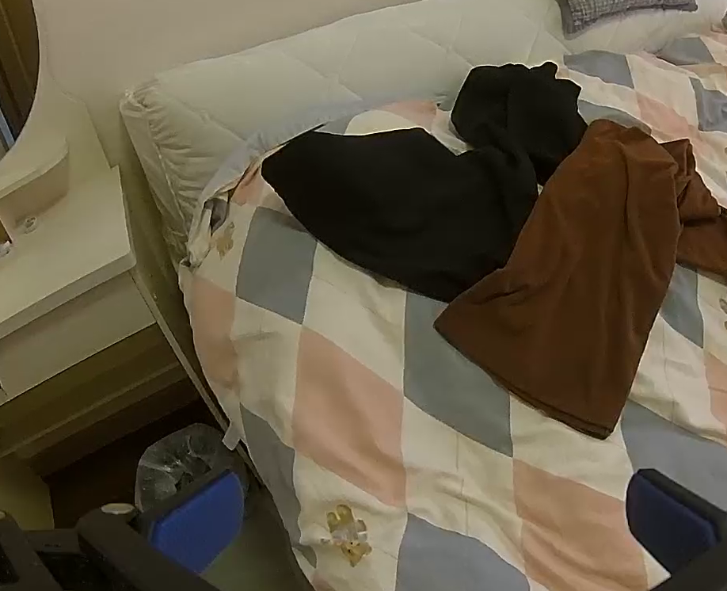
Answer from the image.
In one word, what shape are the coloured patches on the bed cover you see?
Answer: Diamond
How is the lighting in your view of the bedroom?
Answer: The lighting is rather dim, with a warm, slightly yellowish tint.
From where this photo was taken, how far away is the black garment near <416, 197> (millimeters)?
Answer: roughly 738 millimetres
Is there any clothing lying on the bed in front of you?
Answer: Yes, there is.
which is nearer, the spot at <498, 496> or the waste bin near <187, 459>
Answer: the spot at <498, 496>
